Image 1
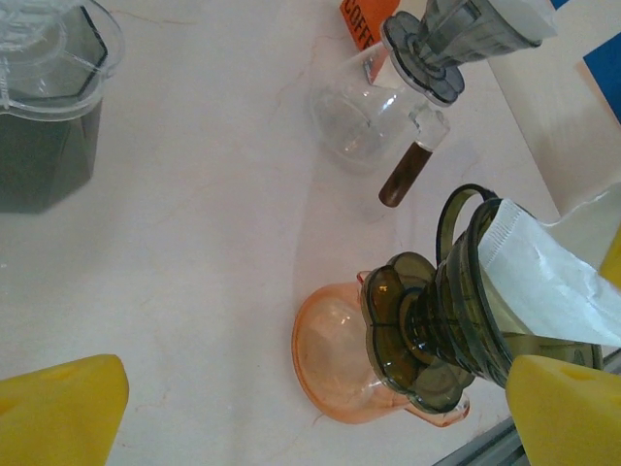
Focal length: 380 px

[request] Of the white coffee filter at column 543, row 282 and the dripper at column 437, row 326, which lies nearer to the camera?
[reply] the white coffee filter
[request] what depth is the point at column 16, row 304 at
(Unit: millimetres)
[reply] 202 millimetres
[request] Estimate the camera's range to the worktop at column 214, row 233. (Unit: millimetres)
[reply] 283 millimetres
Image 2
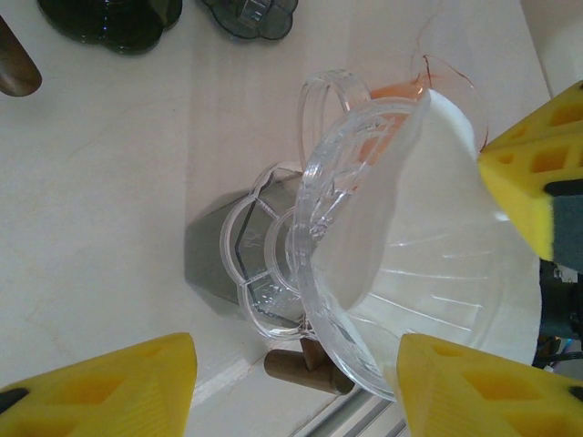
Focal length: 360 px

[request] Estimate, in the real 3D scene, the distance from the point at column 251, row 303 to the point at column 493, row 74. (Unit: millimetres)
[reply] 487 millimetres
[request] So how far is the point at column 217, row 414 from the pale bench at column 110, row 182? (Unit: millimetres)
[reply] 175 millimetres
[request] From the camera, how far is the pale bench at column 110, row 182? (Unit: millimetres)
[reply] 233 millimetres
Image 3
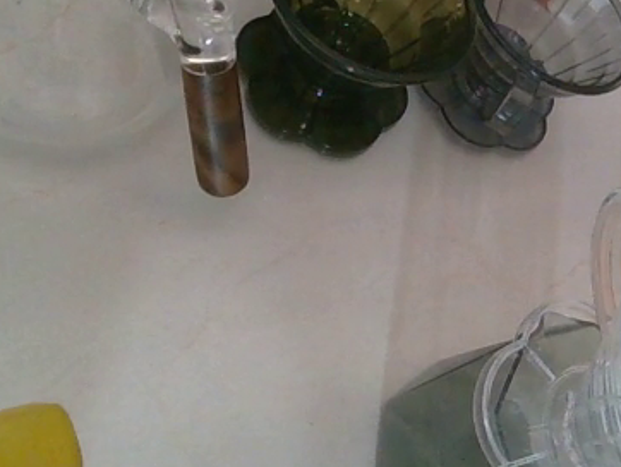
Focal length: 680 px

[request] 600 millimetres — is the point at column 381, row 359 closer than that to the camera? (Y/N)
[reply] Y
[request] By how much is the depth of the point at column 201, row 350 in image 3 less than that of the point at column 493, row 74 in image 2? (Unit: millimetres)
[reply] 184 millimetres
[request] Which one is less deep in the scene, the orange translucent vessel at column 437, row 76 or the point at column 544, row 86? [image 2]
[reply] the orange translucent vessel at column 437, row 76
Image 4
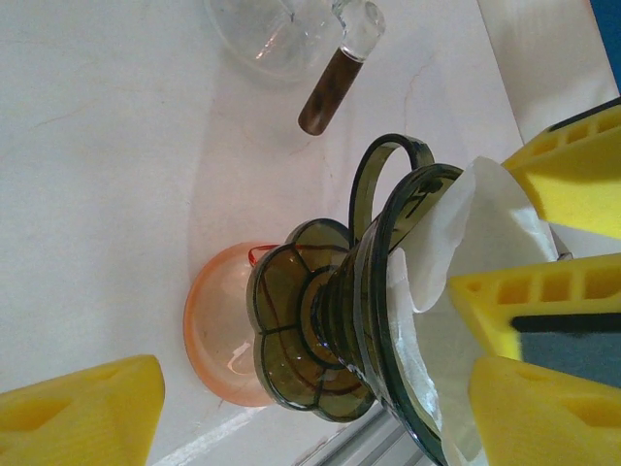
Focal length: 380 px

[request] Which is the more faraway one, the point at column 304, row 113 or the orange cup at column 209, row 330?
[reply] the point at column 304, row 113
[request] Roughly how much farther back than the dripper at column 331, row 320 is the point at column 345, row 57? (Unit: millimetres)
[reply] 95 millimetres
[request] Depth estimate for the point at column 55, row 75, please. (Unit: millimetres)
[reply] 215 millimetres
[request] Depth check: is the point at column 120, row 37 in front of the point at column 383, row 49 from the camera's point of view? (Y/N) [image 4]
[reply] Y
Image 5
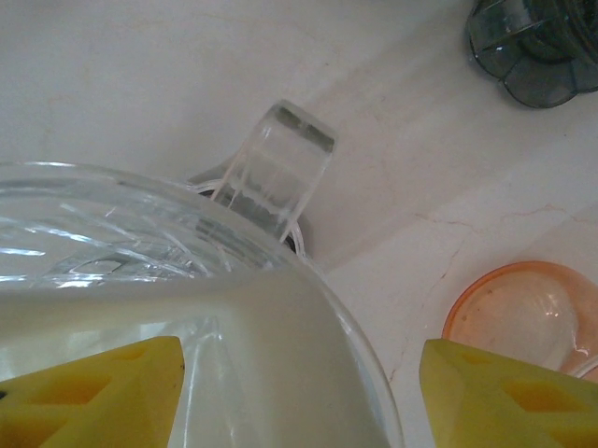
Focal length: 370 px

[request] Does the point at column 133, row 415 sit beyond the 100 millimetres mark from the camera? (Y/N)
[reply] N
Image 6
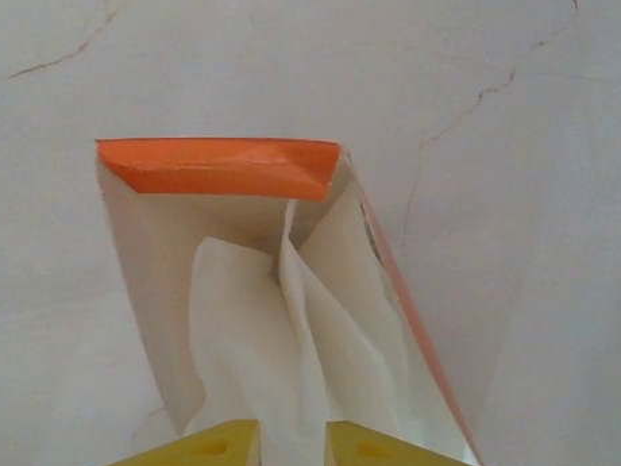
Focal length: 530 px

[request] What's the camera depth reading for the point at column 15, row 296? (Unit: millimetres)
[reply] 229 millimetres
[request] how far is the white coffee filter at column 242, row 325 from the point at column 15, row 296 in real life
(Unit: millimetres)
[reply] 157 millimetres
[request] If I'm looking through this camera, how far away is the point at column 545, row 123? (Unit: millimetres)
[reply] 246 millimetres
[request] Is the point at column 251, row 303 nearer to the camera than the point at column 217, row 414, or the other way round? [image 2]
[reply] the point at column 251, row 303
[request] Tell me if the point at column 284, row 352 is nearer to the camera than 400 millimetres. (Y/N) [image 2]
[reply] Y
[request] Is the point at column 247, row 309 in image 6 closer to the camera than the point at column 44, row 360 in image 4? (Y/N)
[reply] Y
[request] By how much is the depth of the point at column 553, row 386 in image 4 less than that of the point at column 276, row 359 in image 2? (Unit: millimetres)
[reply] 174 millimetres
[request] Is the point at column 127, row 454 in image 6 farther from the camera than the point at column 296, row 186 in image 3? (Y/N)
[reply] N
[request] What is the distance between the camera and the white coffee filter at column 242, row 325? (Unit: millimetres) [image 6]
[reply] 123 millimetres
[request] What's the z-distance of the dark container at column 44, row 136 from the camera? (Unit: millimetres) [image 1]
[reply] 168 millimetres
